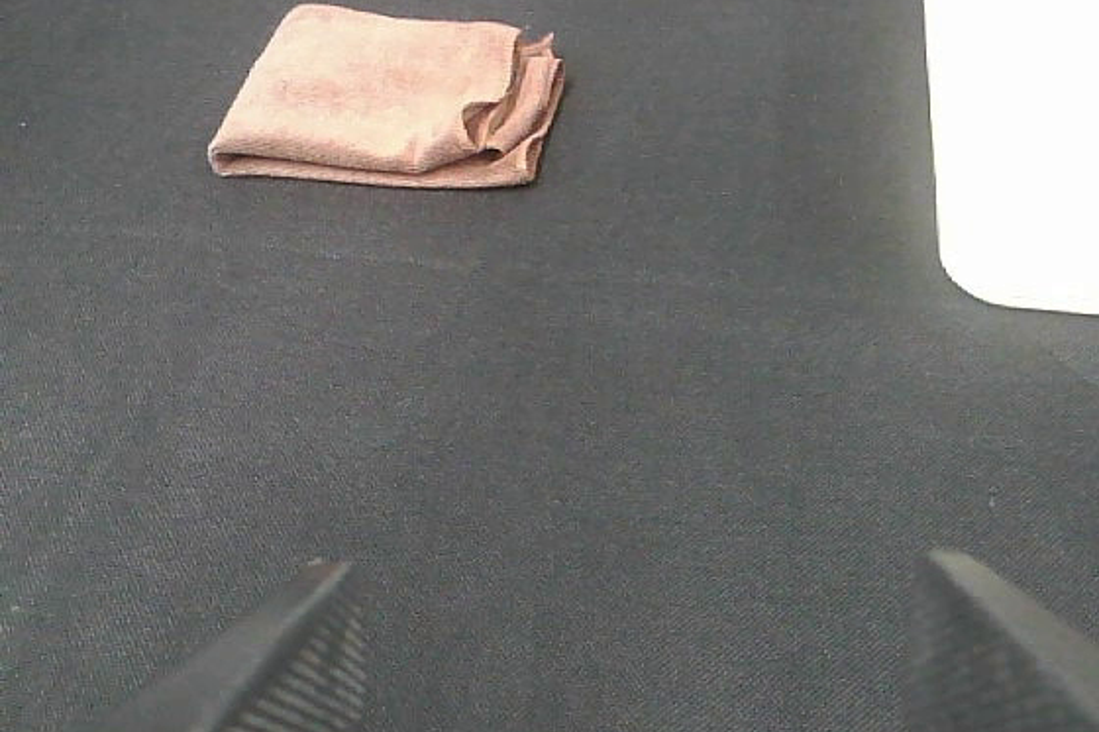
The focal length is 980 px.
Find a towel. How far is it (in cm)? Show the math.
Pixel: (356, 95)
Endpoints: (242, 88), (555, 107)
Size in pixels = sqrt((555 - 242)^2 + (107 - 88)^2) = 314 px
True size: about 17.6 cm
Depth = focal length * true size / size in pixels = 980 * 17.6 / 314 = 54.9 cm
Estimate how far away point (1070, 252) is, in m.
0.469
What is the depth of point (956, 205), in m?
0.498
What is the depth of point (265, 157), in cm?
55.0
